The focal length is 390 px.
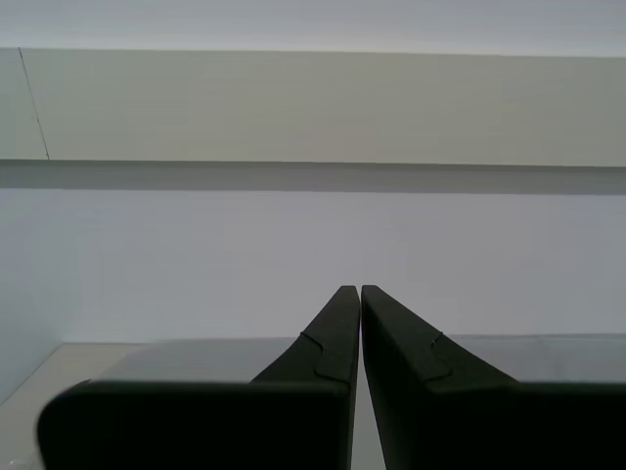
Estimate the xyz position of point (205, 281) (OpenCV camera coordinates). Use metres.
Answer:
(-0.169, 0.063, 0.566)

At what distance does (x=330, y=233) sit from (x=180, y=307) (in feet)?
0.836

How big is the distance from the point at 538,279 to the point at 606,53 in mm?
307

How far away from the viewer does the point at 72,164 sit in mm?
493

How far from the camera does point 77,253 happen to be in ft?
1.778

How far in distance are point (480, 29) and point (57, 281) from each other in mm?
652

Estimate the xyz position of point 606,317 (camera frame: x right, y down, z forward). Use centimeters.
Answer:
(45.5, 12.6, 60.5)

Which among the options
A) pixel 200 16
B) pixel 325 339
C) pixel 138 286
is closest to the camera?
pixel 325 339

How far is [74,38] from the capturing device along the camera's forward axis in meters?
0.423

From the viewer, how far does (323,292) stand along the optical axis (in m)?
0.578

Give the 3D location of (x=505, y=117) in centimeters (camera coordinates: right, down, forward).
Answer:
(20.7, -13.5, 42.9)

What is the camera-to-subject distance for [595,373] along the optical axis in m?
0.529

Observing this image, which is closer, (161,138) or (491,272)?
(161,138)

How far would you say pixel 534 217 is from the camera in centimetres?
53.9

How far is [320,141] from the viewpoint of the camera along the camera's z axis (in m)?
0.432

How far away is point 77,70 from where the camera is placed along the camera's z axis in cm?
39.6

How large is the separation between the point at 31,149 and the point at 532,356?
69.7cm

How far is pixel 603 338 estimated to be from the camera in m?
0.604

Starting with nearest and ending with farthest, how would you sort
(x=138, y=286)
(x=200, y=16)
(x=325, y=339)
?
1. (x=325, y=339)
2. (x=200, y=16)
3. (x=138, y=286)

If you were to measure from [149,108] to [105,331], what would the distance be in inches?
14.46

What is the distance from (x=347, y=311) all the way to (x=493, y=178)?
1.632 ft

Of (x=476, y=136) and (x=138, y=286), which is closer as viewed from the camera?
(x=476, y=136)

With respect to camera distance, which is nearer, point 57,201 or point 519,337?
point 57,201
